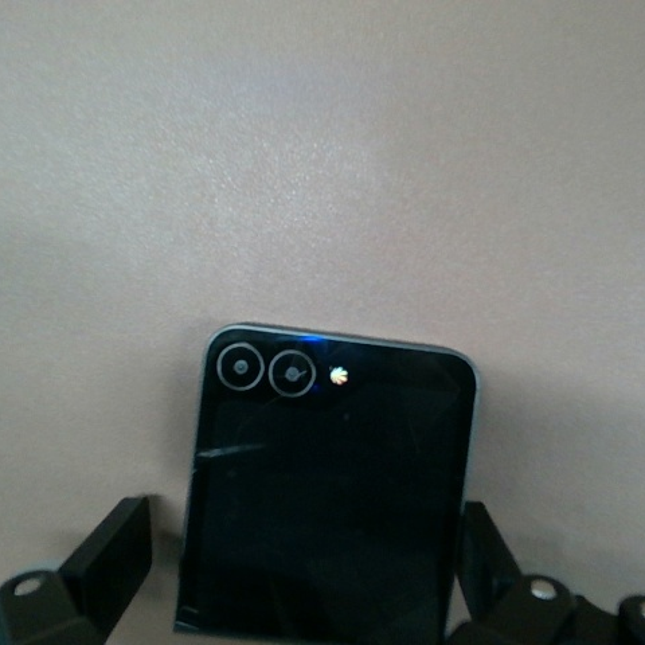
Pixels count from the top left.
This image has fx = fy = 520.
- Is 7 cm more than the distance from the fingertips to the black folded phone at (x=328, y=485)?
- yes
